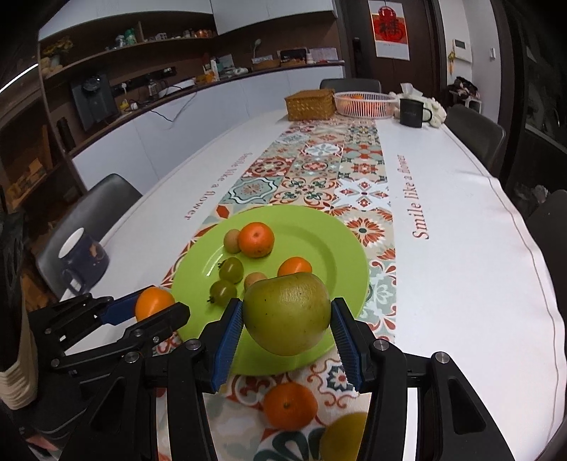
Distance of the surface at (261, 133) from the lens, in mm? Maybe 662 mm.
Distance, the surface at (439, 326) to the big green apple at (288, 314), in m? My estimate is 0.172 m.
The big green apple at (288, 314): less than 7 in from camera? Yes.
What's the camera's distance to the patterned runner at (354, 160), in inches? The depth is 16.6 in.
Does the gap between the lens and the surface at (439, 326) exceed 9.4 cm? Yes.
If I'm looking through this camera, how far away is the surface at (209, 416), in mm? It's about 142 mm away.
